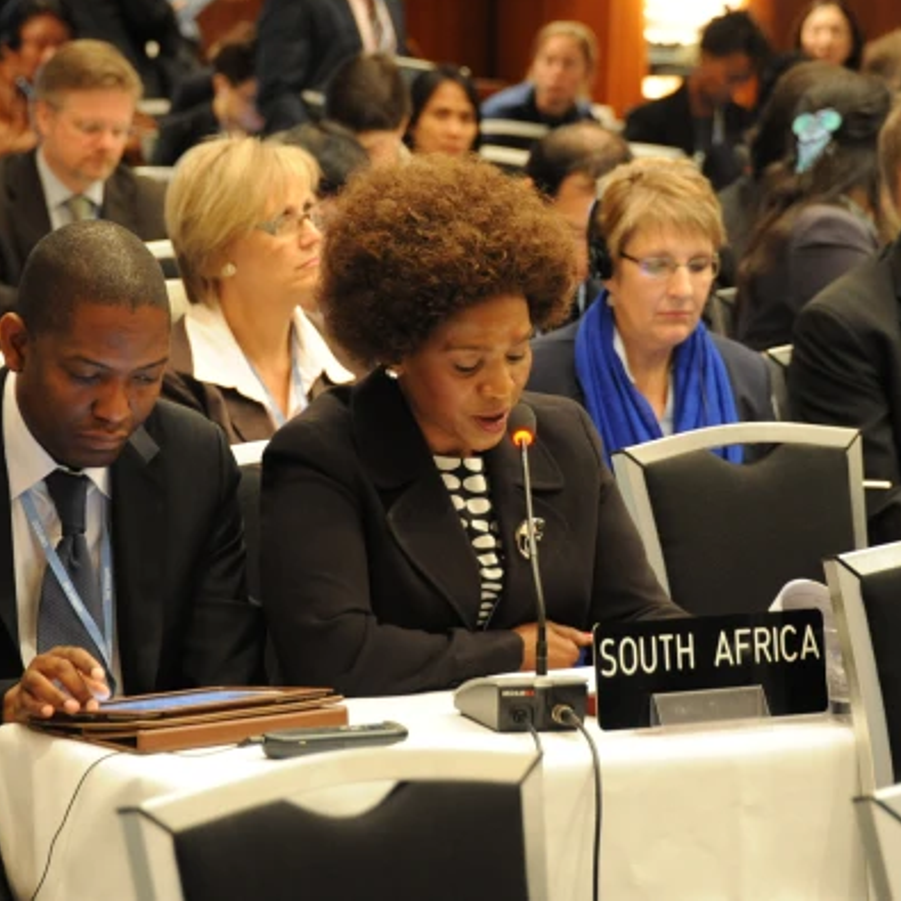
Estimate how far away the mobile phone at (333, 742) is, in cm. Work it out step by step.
Edge pixels: (261, 748), (406, 728)
Real span parallel to the image plane ≈ 16.0 cm
Apparent span = √((406 - 261)² + (748 - 728)²) = 146 px
Focal length ≈ 4180 px
Depth = focal length × real span / apparent span = 4180 × 16.0 / 146 = 458.1 cm
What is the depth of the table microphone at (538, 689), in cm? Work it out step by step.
Edge pixels: (534, 429), (472, 721)
Real span parallel to the image plane ≈ 34.8 cm
Apparent span = √((534 - 472)² + (721 - 429)²) = 299 px
Depth = focal length × real span / apparent span = 4180 × 34.8 / 299 = 486.5 cm
